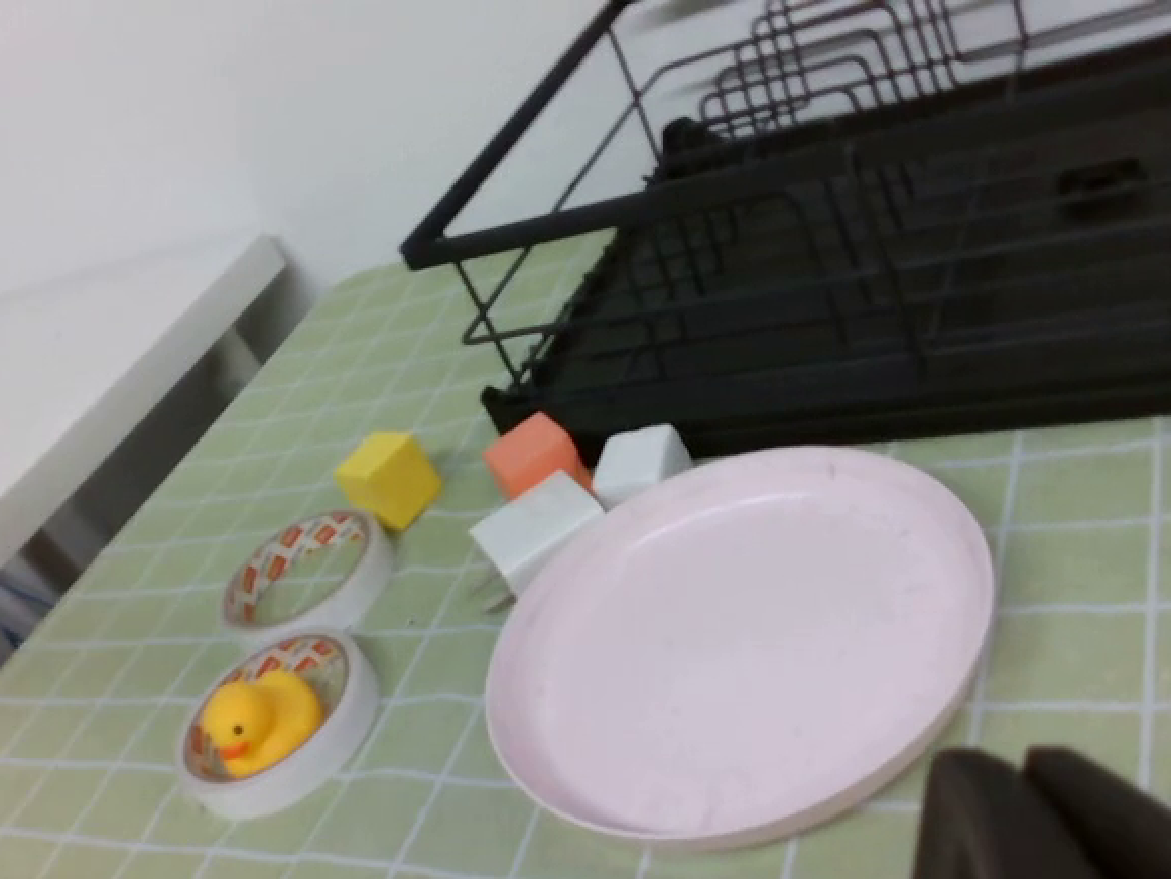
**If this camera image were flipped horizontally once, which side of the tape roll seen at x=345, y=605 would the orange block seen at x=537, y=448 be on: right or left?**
left

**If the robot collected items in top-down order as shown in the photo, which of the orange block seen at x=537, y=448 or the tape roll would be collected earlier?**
the orange block

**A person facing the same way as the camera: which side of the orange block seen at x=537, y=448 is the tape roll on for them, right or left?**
left

